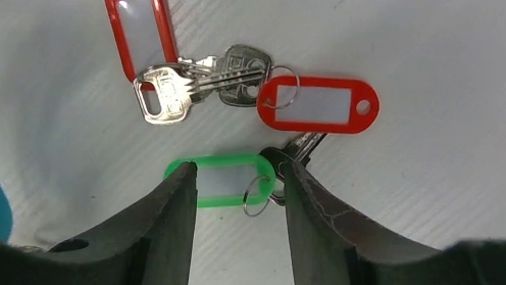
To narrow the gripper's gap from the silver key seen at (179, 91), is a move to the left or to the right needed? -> Left.
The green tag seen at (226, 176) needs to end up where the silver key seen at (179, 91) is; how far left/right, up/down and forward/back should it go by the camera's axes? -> Left: 1.9 cm, up: 3.5 cm and back: 0.9 cm.
